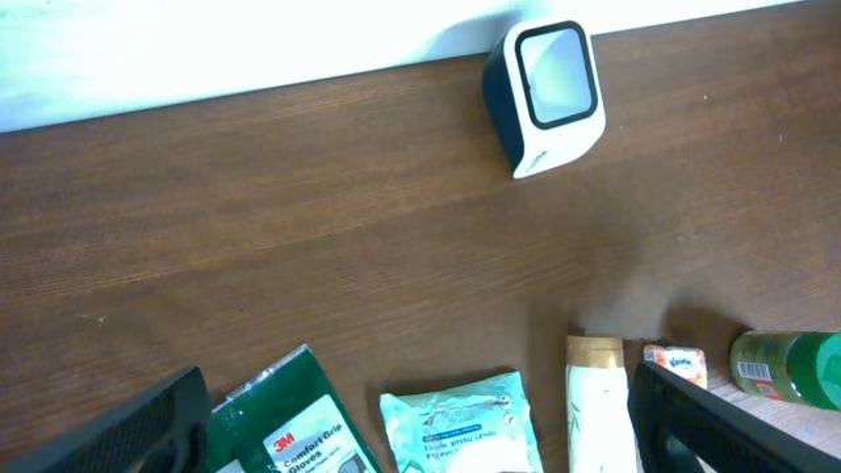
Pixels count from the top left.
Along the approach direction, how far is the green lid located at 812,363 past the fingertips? 20.4 cm
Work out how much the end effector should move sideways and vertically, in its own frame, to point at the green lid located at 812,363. 33.1 cm to the right, 18.0 cm down
